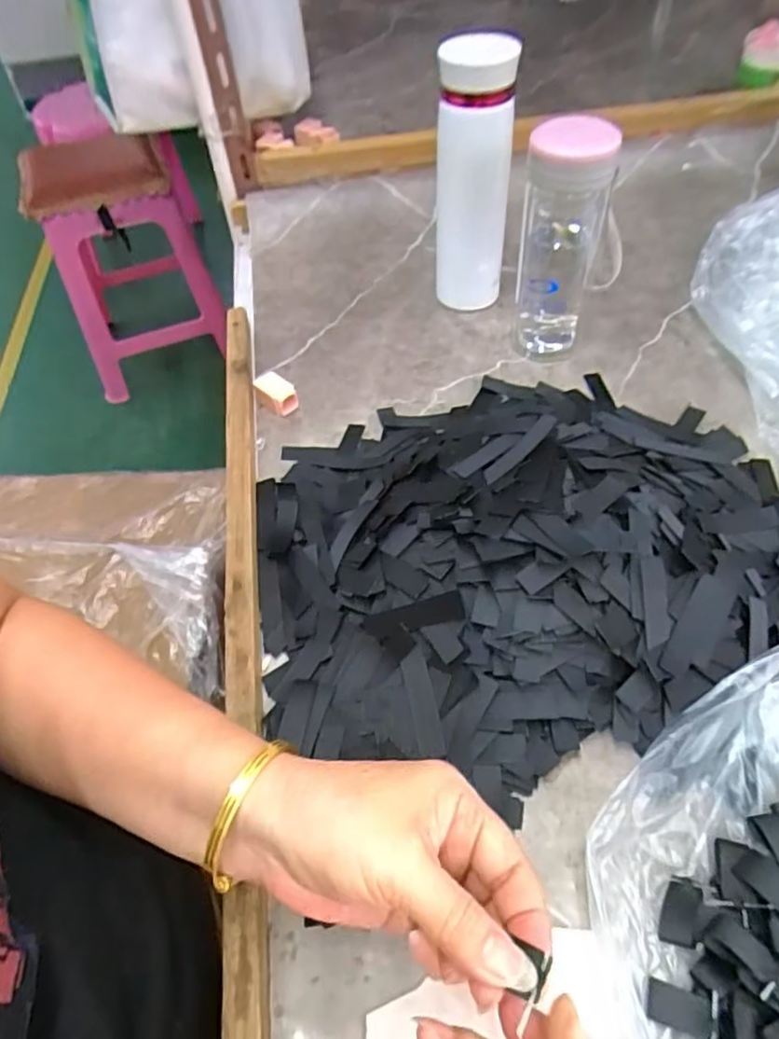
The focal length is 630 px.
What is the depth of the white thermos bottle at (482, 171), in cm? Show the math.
Endpoints: (480, 31), (473, 312)
Physical size ≈ 26.0 cm
Size in the image = √((480 - 473)² + (312 - 31)²) = 281 px
Depth = focal length × physical size / size in the image = 630 × 26.0 / 281 = 58.3 cm
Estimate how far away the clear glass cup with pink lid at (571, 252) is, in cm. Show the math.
Endpoints: (579, 114), (542, 359)
Physical size ≈ 21.2 cm
Size in the image = √((579 - 542)² + (359 - 114)²) = 248 px
Depth = focal length × physical size / size in the image = 630 × 21.2 / 248 = 53.9 cm
